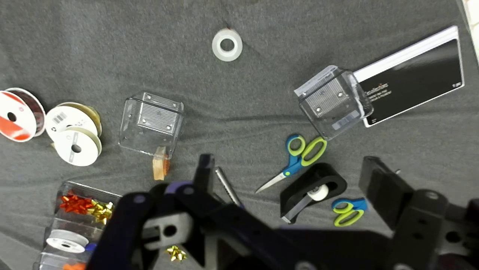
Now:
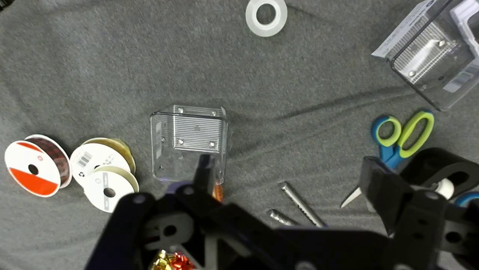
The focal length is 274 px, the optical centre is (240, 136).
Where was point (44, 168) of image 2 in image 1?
[22, 118]
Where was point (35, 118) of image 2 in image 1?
[21, 74]
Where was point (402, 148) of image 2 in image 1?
[303, 159]
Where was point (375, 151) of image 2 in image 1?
[286, 157]
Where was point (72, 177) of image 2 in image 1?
[45, 130]
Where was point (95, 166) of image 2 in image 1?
[68, 125]
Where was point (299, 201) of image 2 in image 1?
[225, 183]
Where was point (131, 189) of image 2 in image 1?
[96, 151]
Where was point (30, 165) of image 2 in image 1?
[9, 113]
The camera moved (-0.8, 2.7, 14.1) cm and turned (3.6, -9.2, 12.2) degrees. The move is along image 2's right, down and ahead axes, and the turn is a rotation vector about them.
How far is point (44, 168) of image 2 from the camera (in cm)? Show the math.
Same point in image 1: (22, 118)
Lens distortion: small
With the camera's turn undone = (22, 118) rotated by (-3.6, 9.2, -12.2) degrees = (88, 174)
Parallax in x = 88 - 44 = 44 px
Pixels from centre = 88 - 240 = -152 px
Depth = (focal length * move right - pixels from centre * move ahead) / parallax = (274 * (-0.8) - (-152) * 14.1) / 44 = (-219.2 - (-2143.2)) / 44 = 1924 / 44 = 43.7 cm
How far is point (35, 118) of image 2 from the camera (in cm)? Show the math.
Same point in image 1: (21, 74)
Lens distortion: small
With the camera's turn undone = (21, 74) rotated by (-3.6, 9.2, -12.2) degrees = (81, 135)
Parallax in x = 81 - 35 = 46 px
Pixels from centre = 81 - 240 = -159 px
Depth = (focal length * move right - pixels from centre * move ahead) / parallax = (274 * (-0.8) - (-159) * 14.1) / 46 = (-219.2 - (-2241.9)) / 46 = 2022.7 / 46 = 44.0 cm
